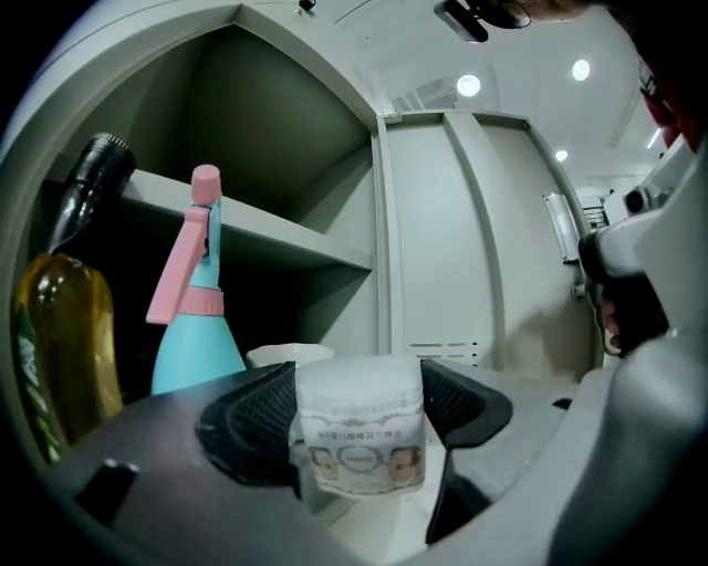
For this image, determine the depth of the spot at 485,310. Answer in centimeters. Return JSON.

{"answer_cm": 13.5}

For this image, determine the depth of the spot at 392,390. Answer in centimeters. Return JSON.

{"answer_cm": 7.1}

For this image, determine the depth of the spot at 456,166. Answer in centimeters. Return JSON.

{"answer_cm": 16.3}

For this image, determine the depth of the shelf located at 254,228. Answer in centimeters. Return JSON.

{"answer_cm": 11.0}

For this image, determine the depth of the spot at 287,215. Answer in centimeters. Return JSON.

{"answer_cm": 43.7}

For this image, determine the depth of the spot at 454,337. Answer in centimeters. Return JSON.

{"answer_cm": 14.2}

